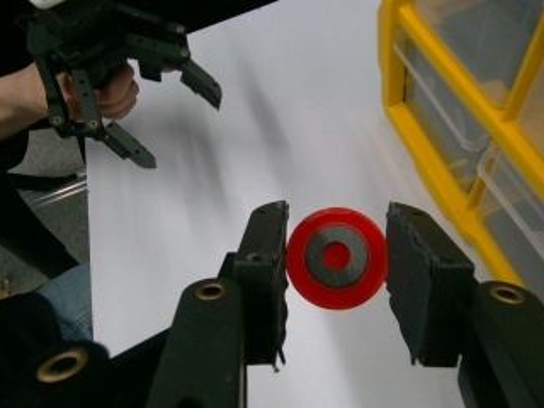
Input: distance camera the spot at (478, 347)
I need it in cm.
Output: 6.4
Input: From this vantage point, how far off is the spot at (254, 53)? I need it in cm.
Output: 45.4
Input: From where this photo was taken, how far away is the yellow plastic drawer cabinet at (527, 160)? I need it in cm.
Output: 17.4
